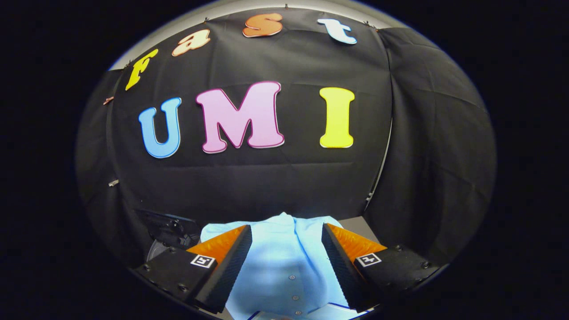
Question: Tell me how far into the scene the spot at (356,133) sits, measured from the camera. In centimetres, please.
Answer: ~61.6cm

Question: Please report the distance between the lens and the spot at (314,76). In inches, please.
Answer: ~19.4in

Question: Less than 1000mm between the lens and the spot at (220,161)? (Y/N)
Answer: Y

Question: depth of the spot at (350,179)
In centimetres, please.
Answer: ~72.2cm

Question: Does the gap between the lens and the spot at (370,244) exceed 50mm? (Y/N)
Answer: Y

